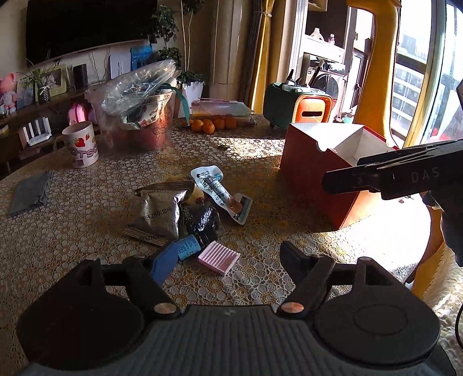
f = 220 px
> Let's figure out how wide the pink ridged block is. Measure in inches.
1.8 in.
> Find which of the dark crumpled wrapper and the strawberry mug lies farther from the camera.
The strawberry mug.
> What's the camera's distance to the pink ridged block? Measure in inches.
10.9 in.
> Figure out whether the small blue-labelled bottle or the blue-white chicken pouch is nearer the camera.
The small blue-labelled bottle.
